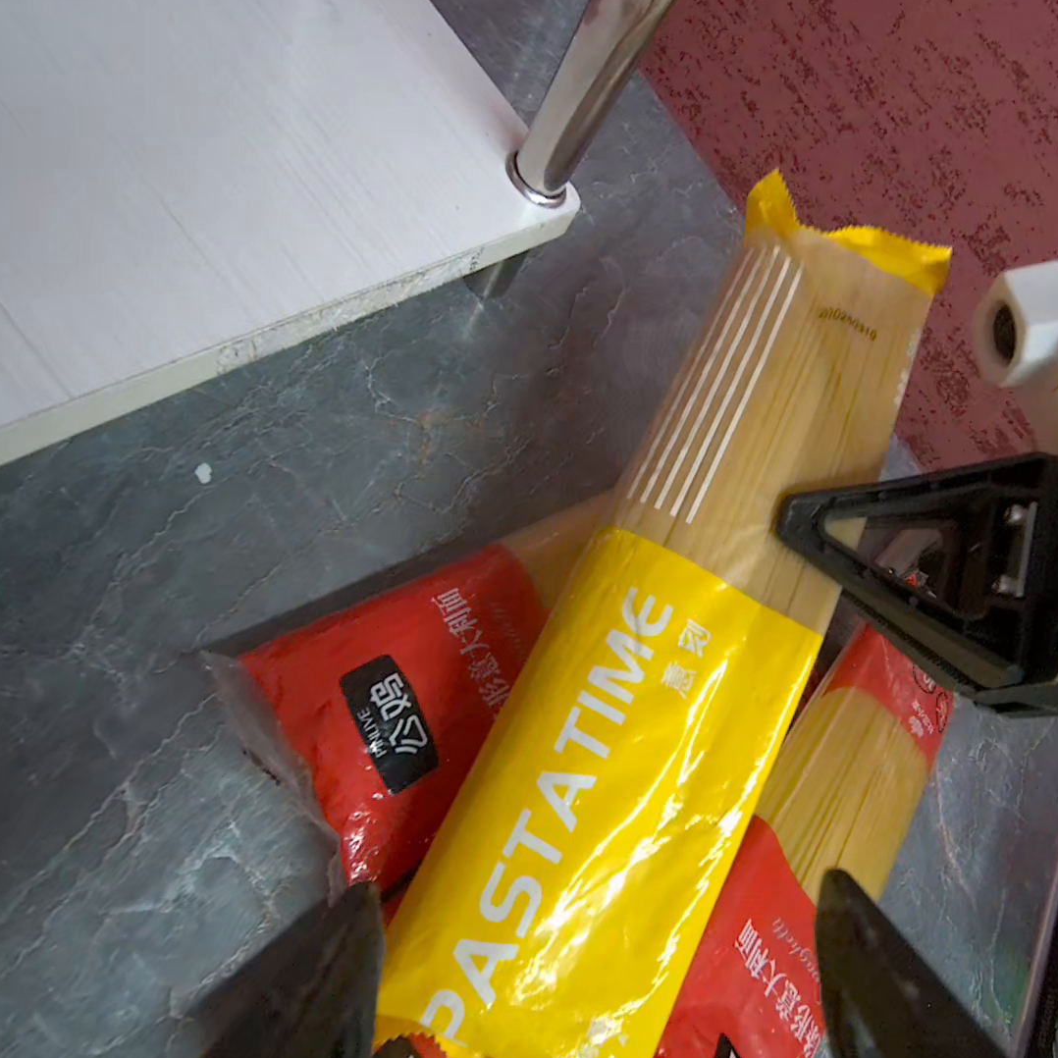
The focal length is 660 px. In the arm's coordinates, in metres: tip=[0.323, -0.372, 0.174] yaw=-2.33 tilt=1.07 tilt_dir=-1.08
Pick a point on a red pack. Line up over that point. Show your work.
Red pack: pixel (387, 687)
Going straight down, the gripper lands at: (344, 932)
Error right in the picture ≈ -0.004 m
Error up in the picture ≈ 0.067 m
Picture right, in the arm's axes = (cos(yaw), sin(yaw)) = (cos(-2.33), sin(-2.33)) = (-0.688, -0.725)
Picture up, in the arm's axes = (-sin(yaw), cos(yaw)) = (0.725, -0.688)
Move = error right · picture right + error up · picture up = -0.004 · (-0.688, -0.725) + 0.067 · (0.725, -0.688) = (0.051, -0.043) m
Target = tip + move = (0.323, -0.372) + (0.051, -0.043) = (0.374, -0.415) m
Length of the move = √(0.051² + (-0.043)²) = 0.067 m
Lined up before moving (within 0.02 m)? 0.067 ≥ 0.02, so no
